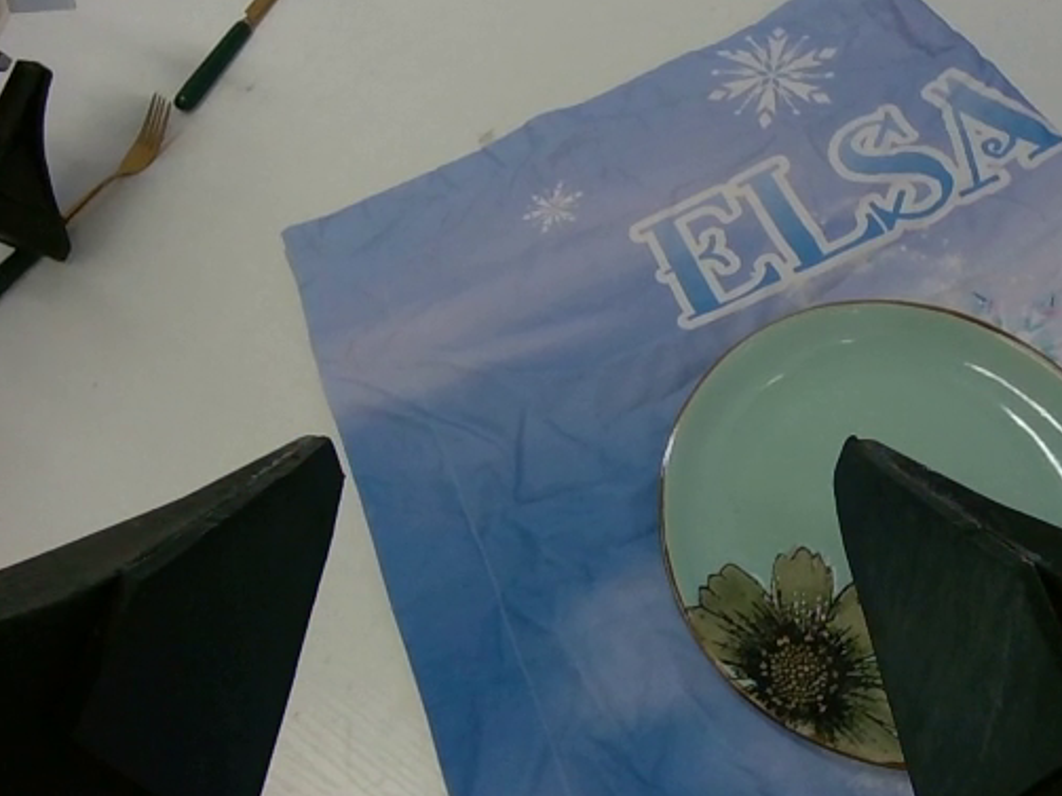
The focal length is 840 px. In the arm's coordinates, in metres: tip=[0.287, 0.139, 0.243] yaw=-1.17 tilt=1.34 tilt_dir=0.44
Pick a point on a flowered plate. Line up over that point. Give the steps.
Flowered plate: at (923, 381)
Going straight down, the gripper lands at: (687, 640)
Error right in the picture ≈ 0.116 m
Error up in the picture ≈ 0.109 m
Picture right, in the arm's axes = (cos(yaw), sin(yaw)) = (cos(-1.17), sin(-1.17)) = (0.390, -0.921)
Picture up, in the arm's axes = (-sin(yaw), cos(yaw)) = (0.921, 0.390)
Move = error right * picture right + error up * picture up = 0.116 * (0.390, -0.921) + 0.109 * (0.921, 0.390) = (0.146, -0.064) m
Goal = tip + move = (0.287, 0.139) + (0.146, -0.064) = (0.433, 0.075) m
Length of the move = sqrt(0.146^2 + (-0.064)^2) = 0.159 m
Lined up before the move (within 0.02 m)? 0.159 >= 0.02, so no
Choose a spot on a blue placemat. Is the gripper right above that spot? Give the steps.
Blue placemat: at (520, 309)
Going straight down, the gripper lands at: (687, 640)
Error right in the picture ≈ -0.080 m
Error up in the picture ≈ 0.171 m
Picture right, in the arm's axes = (cos(yaw), sin(yaw)) = (cos(-1.17), sin(-1.17)) = (0.390, -0.921)
Picture up, in the arm's axes = (-sin(yaw), cos(yaw)) = (0.921, 0.390)
Move = error right * picture right + error up * picture up = -0.080 * (0.390, -0.921) + 0.171 * (0.921, 0.390) = (0.126, 0.140) m
Goal = tip + move = (0.287, 0.139) + (0.126, 0.140) = (0.413, 0.279) m
Length of the move = sqrt(0.126^2 + 0.140^2) = 0.188 m
Lined up (within 0.02 m)? 0.188 >= 0.02, so no
